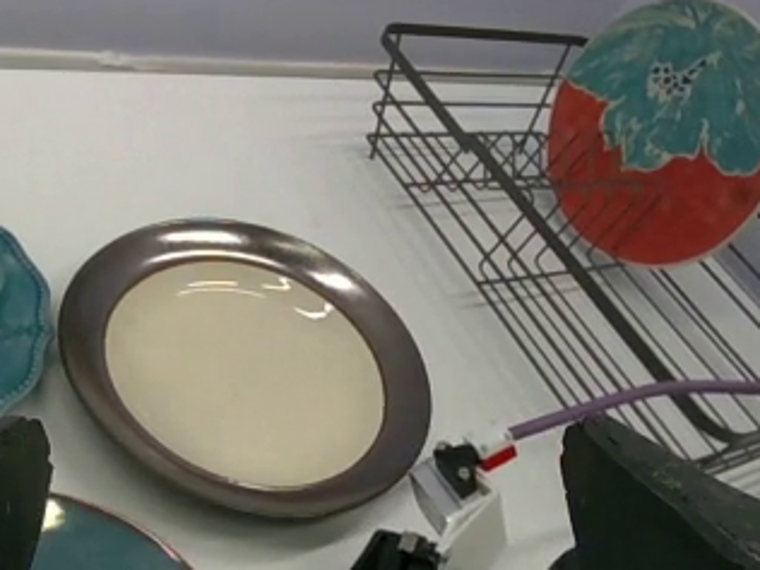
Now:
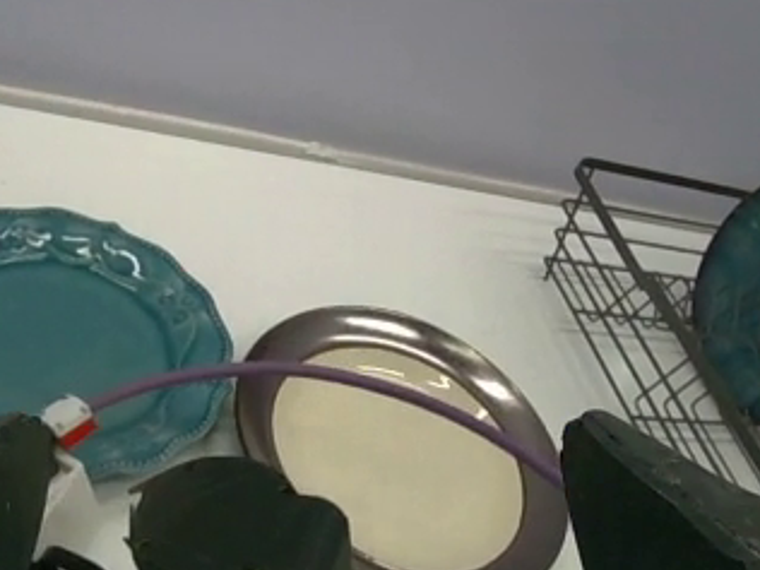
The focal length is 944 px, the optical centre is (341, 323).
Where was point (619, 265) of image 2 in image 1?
[441, 131]
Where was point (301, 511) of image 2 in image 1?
moved
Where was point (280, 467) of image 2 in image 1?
[123, 409]
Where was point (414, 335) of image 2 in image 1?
[243, 240]
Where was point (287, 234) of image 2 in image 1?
[90, 155]
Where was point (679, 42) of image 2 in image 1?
out of view
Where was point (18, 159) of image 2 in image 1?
out of view
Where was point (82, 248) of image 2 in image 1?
out of view
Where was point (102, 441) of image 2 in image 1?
out of view
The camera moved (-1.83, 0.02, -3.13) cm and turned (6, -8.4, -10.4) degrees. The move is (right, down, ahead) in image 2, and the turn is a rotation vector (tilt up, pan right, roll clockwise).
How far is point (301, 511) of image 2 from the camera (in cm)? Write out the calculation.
Match in image 1: it moved, so can't triangulate
Estimated depth: about 31.4 cm
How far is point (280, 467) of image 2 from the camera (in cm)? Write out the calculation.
Match in image 1: (123, 409)
Lens distortion: small
Without the rotation = (123, 409) rotated by (-6, 8.4, 10.4) degrees = (242, 478)
Parallax in x = 242 - 280 = -38 px
Pixels from centre = 242 - 341 = -99 px
Depth = (focal length * move right - pixels from centre * move ahead) / parallax = (944 * (-1.83) - (-99) * (-3.13)) / (-38) = (-1727.52 - 309.87) / (-38) = -2037.39 / (-38) = 53.6 cm
